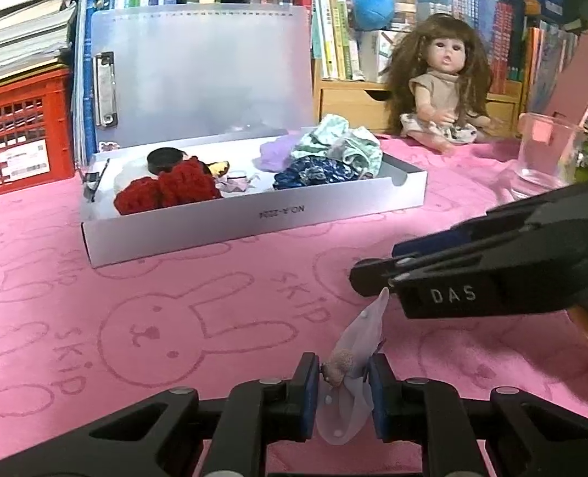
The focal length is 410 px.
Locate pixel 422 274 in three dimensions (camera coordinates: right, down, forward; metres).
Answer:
(0.052, 0.015, 0.161)

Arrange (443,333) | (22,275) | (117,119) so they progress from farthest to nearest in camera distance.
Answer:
1. (117,119)
2. (22,275)
3. (443,333)

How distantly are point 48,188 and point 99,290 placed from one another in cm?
28.8

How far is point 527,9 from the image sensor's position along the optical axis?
2.350 feet

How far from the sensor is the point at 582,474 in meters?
0.047

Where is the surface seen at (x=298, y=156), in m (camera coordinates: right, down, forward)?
(0.004, -0.087, 0.430)

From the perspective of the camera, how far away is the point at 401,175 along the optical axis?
0.404 meters

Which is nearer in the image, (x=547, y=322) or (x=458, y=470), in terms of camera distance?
(x=458, y=470)

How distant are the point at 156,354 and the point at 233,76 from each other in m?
0.455

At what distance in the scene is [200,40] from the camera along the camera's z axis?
51.1 cm

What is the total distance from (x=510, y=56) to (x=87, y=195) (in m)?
0.889

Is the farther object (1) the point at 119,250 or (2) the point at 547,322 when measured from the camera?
(1) the point at 119,250

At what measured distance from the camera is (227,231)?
0.306 m

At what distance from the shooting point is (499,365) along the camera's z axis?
189 millimetres

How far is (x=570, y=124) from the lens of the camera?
0.439 meters

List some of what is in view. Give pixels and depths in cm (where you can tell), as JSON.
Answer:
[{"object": "clear glass", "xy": [548, 159]}, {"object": "long-haired doll", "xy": [441, 82], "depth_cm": 60.9}]

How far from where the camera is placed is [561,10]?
2.316 feet

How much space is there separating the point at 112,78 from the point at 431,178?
420 millimetres
